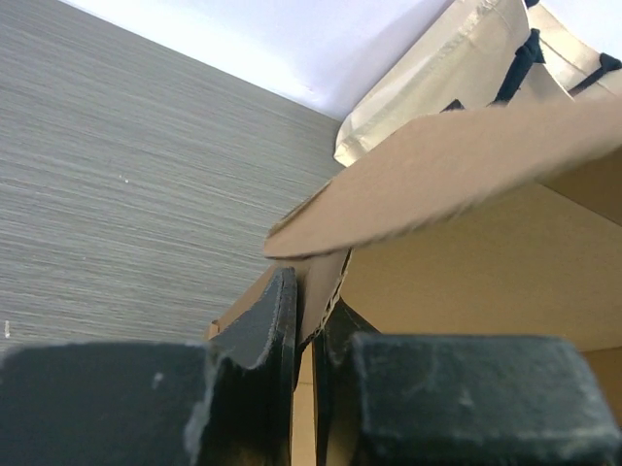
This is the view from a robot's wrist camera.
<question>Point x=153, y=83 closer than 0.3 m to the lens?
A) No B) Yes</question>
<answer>A)</answer>
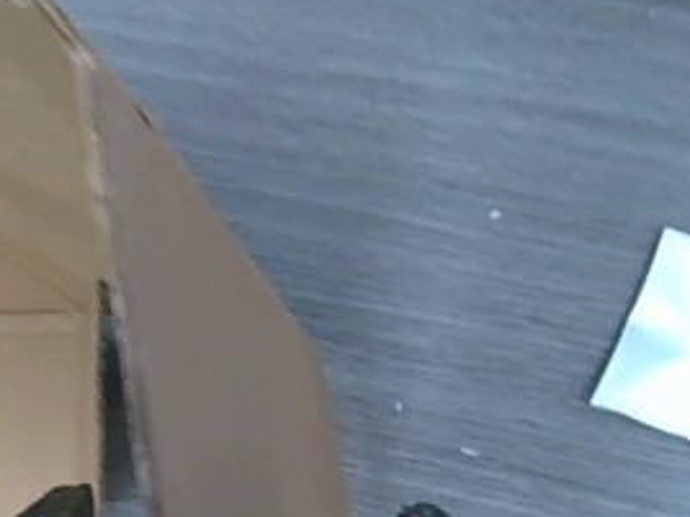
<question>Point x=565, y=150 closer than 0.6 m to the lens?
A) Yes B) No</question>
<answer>A)</answer>
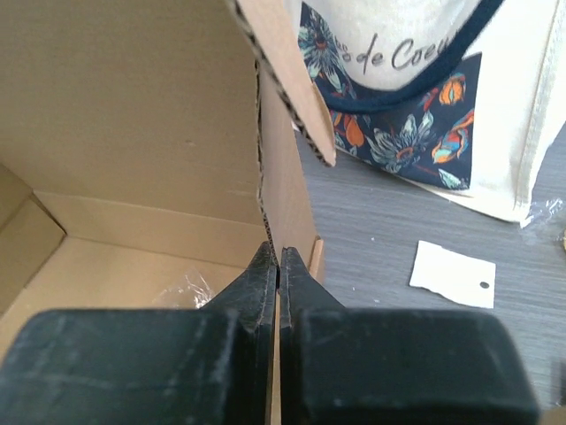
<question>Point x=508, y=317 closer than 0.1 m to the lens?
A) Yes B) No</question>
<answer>B)</answer>
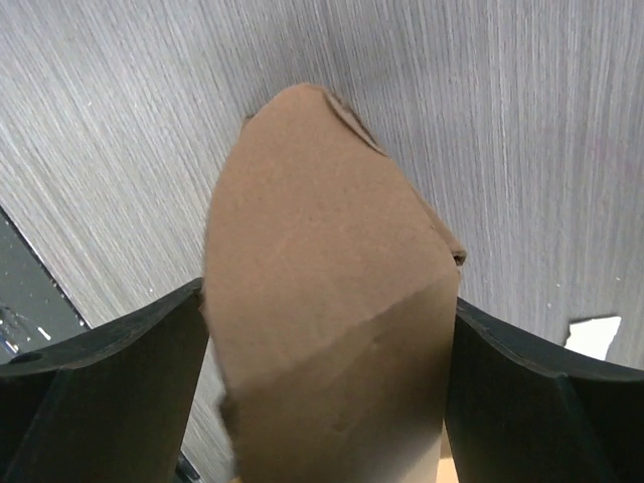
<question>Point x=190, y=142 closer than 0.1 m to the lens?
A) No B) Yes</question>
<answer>A)</answer>
